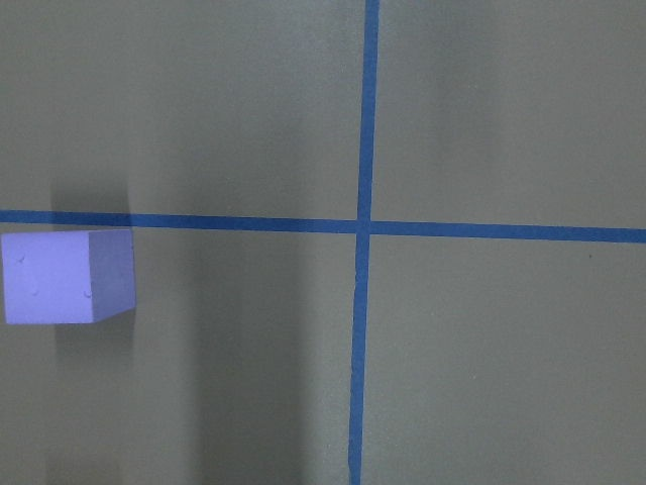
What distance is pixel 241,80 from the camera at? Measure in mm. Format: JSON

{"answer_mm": 352}

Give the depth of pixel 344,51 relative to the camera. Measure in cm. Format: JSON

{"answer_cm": 34.6}

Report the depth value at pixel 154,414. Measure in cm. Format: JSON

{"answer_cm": 36.7}

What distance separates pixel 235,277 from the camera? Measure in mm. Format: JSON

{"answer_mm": 358}

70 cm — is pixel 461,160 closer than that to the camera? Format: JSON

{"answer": true}

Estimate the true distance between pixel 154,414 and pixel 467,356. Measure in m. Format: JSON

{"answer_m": 0.247}

